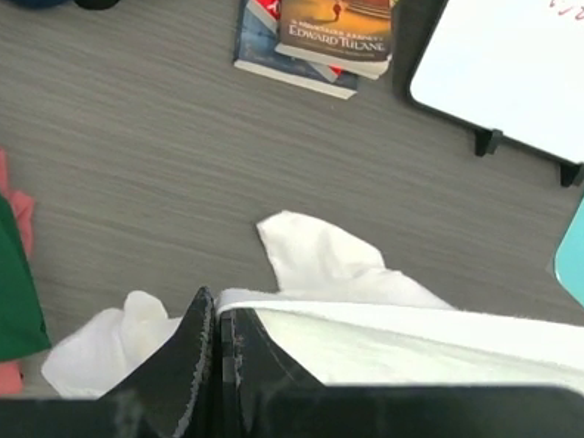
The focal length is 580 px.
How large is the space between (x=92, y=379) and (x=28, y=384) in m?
0.055

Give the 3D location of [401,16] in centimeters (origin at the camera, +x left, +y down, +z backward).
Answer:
(-13.9, -25.9, -76.3)

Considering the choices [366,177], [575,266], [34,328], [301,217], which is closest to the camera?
[34,328]

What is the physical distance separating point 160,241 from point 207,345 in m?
0.469

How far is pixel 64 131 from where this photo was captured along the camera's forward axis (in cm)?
54.5

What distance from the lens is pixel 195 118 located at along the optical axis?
608mm

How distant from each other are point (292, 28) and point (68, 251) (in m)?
0.331

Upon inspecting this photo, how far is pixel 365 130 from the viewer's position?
2.285ft

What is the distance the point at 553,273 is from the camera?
766 millimetres

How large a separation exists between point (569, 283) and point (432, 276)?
0.212 meters

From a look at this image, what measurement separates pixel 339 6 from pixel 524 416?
2.199 feet

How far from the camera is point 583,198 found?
821 millimetres

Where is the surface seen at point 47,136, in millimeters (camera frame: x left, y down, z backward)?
(234, -80, -537)

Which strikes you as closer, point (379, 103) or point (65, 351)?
point (65, 351)

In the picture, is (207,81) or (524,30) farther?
(524,30)

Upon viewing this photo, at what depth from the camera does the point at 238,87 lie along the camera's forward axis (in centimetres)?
63.9

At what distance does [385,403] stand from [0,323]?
0.443 metres

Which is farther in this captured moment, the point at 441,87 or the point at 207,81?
the point at 441,87

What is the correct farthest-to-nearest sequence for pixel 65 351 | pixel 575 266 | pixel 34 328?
1. pixel 575 266
2. pixel 65 351
3. pixel 34 328

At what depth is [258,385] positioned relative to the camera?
85 millimetres

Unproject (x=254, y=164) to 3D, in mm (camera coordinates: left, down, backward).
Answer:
(41, -58, -623)

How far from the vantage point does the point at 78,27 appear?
1.895ft

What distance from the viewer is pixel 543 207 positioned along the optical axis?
2.584 feet
